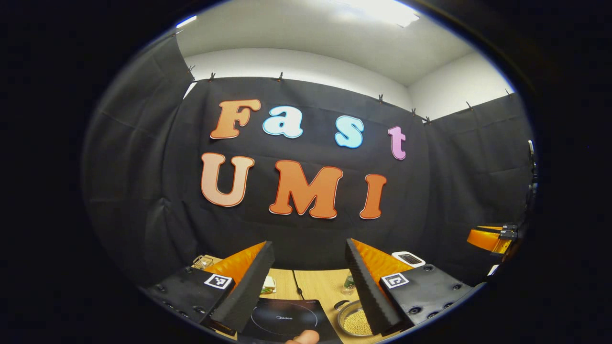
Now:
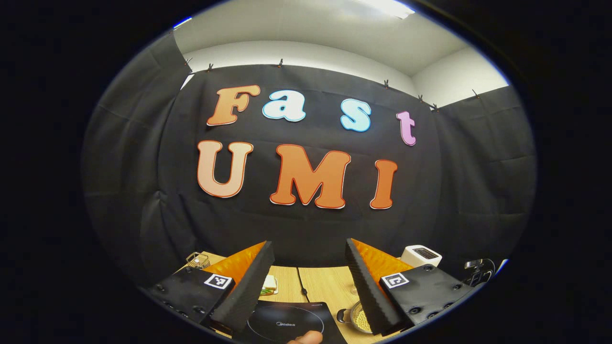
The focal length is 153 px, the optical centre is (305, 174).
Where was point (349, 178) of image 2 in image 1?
[341, 192]
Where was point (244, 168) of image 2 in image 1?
[246, 181]
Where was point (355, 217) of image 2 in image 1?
[345, 226]
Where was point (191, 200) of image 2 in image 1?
[194, 207]
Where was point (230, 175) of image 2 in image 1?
[232, 186]
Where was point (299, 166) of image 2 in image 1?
[296, 180]
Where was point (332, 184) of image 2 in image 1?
[325, 197]
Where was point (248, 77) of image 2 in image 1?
[249, 90]
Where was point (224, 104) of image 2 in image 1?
[227, 118]
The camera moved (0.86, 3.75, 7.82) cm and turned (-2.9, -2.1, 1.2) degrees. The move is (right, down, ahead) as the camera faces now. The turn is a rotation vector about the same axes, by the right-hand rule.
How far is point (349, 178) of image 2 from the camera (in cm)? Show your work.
In image 1: (341, 192)
Lens distortion: small
Without the rotation = (341, 192) rotated by (2.9, 2.1, -1.2) degrees = (347, 184)
Parallax in y = 184 − 178 = 6 px, too small to triangulate
Estimated depth ≈ 71.2 cm
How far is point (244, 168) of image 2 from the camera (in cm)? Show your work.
In image 1: (246, 181)
Lens distortion: small
Without the rotation = (246, 181) rotated by (2.9, 2.1, -1.2) degrees = (252, 174)
Parallax in x = 252 − 244 = 8 px, too small to triangulate
Estimated depth ≈ 66.6 cm
